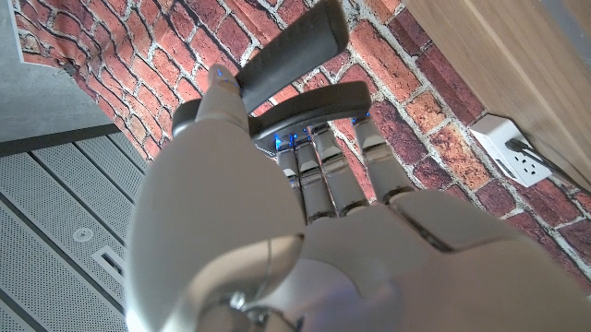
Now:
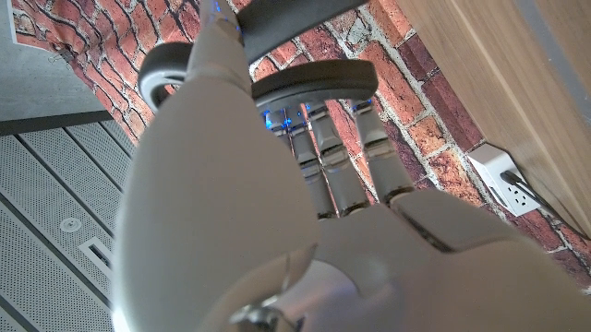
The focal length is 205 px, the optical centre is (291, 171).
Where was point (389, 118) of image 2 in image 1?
[384, 97]
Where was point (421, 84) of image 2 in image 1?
[415, 59]
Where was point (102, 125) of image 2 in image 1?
[109, 138]
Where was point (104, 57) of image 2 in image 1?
[104, 66]
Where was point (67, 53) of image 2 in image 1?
[70, 67]
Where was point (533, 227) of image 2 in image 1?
[547, 199]
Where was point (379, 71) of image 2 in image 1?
[370, 52]
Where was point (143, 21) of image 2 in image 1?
[138, 27]
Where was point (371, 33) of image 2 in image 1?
[360, 12]
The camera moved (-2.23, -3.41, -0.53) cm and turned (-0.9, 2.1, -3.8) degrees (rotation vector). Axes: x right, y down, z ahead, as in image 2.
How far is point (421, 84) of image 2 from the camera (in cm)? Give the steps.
Same point in image 1: (415, 59)
Lens distortion: small, but non-square pixels can throw off triangulation
Depth ≈ 45.8 cm
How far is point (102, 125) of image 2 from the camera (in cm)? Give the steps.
Same point in image 1: (109, 138)
Lens distortion: small
Corrected for the turn = (109, 138) rotated by (0.9, -2.1, 3.8) degrees = (97, 121)
Disparity in x = 97 - 102 = -5 px, too small to triangulate
Depth ≈ 139.6 cm
